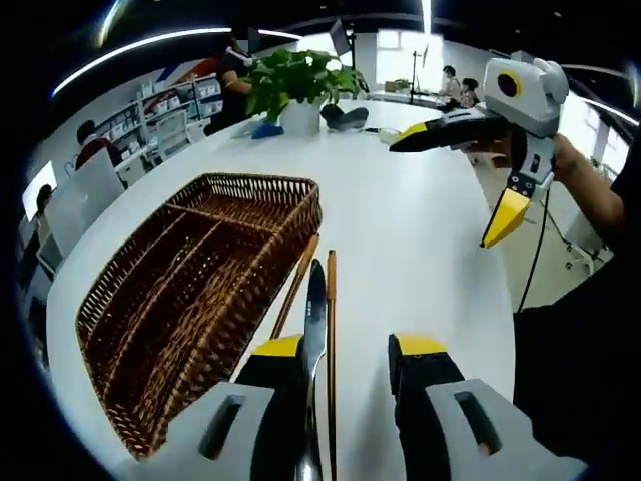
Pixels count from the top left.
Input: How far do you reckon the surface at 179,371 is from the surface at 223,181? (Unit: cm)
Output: The straight-line distance between the surface at 179,371 and the surface at 223,181 is 28.6 centimeters.
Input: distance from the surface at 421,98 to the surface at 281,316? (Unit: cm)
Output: Going straight from the surface at 421,98 to the surface at 281,316 covers 318.1 centimeters.
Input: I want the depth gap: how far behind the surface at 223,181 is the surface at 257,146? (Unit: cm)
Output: How much farther the surface at 257,146 is than the surface at 223,181 from the camera: 24.9 centimeters.
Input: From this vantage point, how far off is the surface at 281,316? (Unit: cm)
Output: The camera's distance to the surface at 281,316 comes out to 17.8 centimeters.
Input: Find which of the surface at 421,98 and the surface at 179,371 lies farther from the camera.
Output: Comparing the surface at 421,98 with the surface at 179,371, the object at greater depth is the surface at 421,98.
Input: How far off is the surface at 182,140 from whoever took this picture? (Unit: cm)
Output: The surface at 182,140 lies at roughly 172.3 centimeters from the camera.
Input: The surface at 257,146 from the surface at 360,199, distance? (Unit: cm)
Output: The direct distance between the surface at 257,146 and the surface at 360,199 works out to 43.2 centimeters.
